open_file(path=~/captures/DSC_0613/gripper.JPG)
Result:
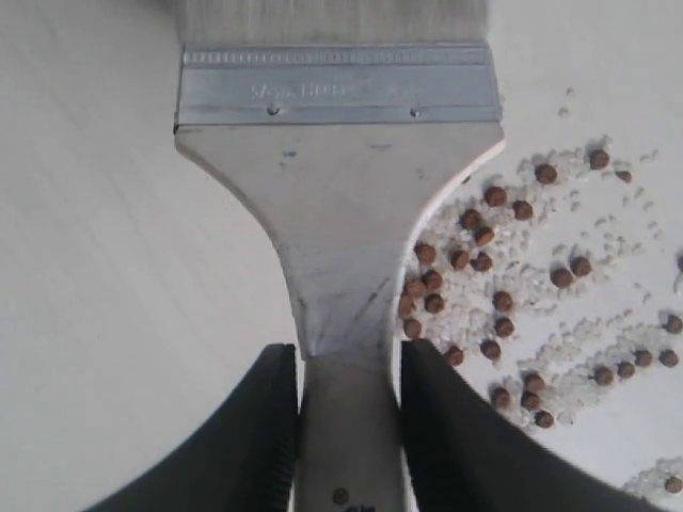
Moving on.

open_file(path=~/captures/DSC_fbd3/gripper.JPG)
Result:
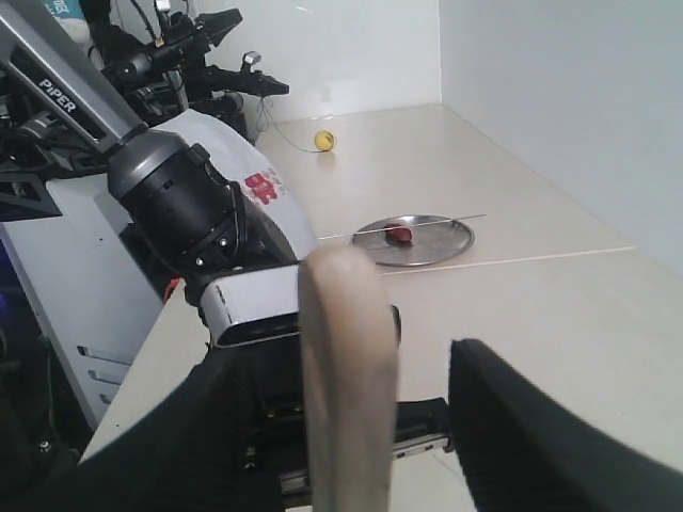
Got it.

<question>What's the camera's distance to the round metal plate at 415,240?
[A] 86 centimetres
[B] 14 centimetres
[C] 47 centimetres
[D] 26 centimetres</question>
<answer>A</answer>
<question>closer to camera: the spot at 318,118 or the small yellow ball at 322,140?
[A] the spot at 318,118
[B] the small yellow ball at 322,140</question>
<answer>B</answer>
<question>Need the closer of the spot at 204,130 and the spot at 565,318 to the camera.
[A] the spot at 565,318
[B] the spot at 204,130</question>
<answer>A</answer>
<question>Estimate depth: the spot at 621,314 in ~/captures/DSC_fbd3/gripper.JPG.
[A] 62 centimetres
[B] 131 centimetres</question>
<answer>A</answer>
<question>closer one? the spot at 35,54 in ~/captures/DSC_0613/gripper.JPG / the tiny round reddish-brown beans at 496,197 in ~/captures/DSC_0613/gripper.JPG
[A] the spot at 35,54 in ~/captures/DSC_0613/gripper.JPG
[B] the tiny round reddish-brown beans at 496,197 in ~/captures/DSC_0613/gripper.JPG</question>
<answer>A</answer>
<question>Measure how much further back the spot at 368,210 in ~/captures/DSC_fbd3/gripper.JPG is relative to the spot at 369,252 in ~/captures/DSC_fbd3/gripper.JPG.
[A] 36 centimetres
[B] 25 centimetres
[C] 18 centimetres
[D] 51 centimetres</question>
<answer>C</answer>
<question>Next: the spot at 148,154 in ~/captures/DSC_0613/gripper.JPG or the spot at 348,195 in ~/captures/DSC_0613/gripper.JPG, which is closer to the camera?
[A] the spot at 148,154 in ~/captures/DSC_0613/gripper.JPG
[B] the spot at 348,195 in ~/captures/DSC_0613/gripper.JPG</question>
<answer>B</answer>
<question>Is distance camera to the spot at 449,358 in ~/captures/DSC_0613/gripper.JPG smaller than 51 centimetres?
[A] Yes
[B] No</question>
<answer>A</answer>
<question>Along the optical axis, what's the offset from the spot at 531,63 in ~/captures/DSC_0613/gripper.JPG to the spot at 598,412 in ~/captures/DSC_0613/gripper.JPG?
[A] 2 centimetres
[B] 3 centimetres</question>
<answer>B</answer>
